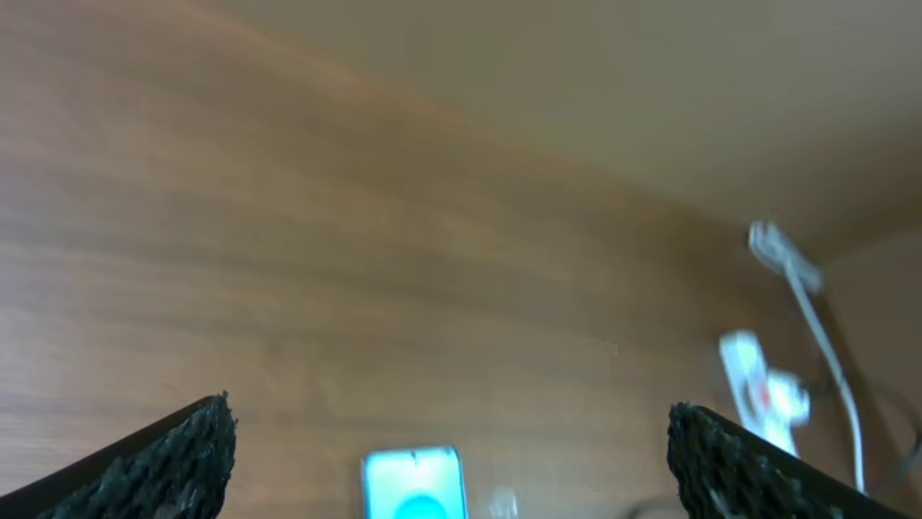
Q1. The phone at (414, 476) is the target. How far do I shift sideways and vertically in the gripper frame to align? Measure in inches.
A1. 1.2 inches left; 7.3 inches down

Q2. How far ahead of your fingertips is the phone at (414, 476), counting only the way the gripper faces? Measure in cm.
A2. 13.8 centimeters

